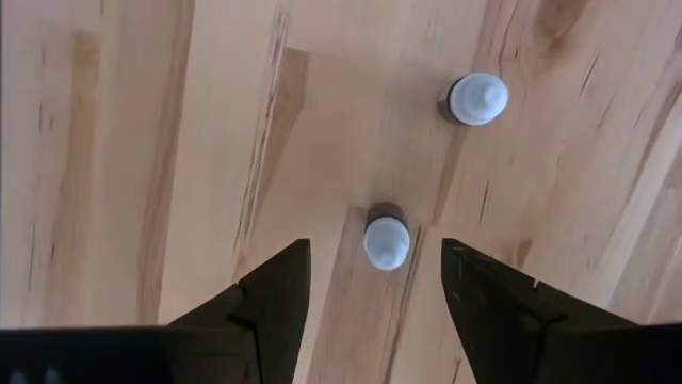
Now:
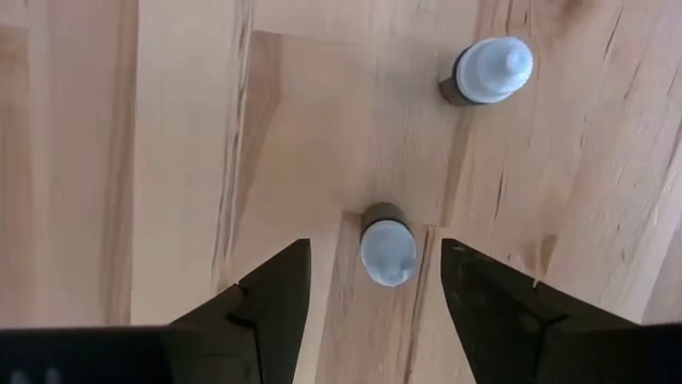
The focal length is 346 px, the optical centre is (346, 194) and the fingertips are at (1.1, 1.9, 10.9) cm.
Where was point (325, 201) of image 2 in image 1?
[335, 196]
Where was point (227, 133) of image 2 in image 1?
[256, 132]
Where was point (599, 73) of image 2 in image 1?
[576, 104]
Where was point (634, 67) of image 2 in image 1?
[607, 102]
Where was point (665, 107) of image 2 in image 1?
[631, 138]
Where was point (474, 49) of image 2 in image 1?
[463, 81]
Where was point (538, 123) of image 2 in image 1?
[522, 142]
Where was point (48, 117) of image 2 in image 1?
[109, 110]
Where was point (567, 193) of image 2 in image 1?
[543, 204]
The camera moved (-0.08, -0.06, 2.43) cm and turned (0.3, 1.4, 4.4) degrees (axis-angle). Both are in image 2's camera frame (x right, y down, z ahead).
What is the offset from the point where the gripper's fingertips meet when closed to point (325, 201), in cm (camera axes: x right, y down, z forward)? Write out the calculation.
Match in image 1: (335, 196)
Lens distortion: small
With the camera's turn undone = (335, 196) rotated by (-0.3, -1.4, -4.4) degrees = (327, 199)
Parallax in x = 327 - 325 = 2 px, too small to triangulate
Depth ~ 14.2 cm
Right of the camera = (x - centre x) * depth / focal length = (325 - 346) * 14.2 / 346 = -0.9 cm
Down from the camera = (y - centre y) * depth / focal length = (201 - 194) * 14.2 / 346 = 0.3 cm
From the fingertips = (right, down, depth) - fingertips = (-0.9, 0.3, 14.2) - (1.1, 1.9, 10.9) = (-2.0, -1.6, 3.3) cm
Between the fingers? no
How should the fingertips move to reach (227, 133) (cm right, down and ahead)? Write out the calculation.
Match in image 1: (256, 132)
Lens distortion: small
With the camera's turn undone = (256, 132) rotated by (-0.3, -1.4, -4.4) degrees = (243, 141)
Parallax in x = 243 - 227 = 16 px
Pixels from centre = 243 - 346 = -103 px
Depth = (focal length * move right - pixels from centre * move ahead) / parallax = (346 * (-0.08) - (-103) * 2.43) / 16 = (-27.68 - (-250.29)) / 16 = 222.61 / 16 = 13.9 cm
Right of the camera = (x - centre x) * depth / focal length = (227 - 346) * 13.9 / 346 = -4.8 cm
Down from the camera = (y - centre y) * depth / focal length = (133 - 194) * 13.9 / 346 = -2.5 cm
From the fingertips = (right, down, depth) - fingertips = (-4.8, -2.5, 13.9) - (1.1, 1.9, 10.9) = (-5.9, -4.4, 3.0) cm
Between the fingers? no
